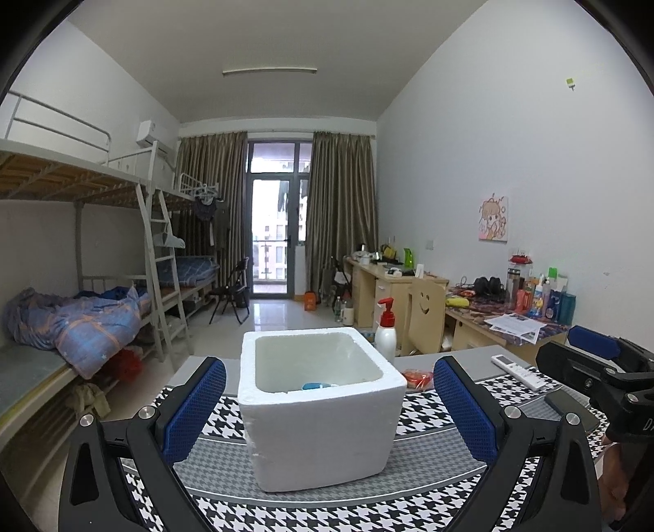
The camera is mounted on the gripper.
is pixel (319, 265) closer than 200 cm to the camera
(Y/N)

N.

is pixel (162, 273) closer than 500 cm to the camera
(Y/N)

Y.

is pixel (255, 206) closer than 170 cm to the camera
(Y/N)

N.

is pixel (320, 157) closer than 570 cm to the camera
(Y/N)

Y.

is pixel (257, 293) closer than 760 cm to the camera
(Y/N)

Y.

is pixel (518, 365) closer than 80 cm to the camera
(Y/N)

Y.

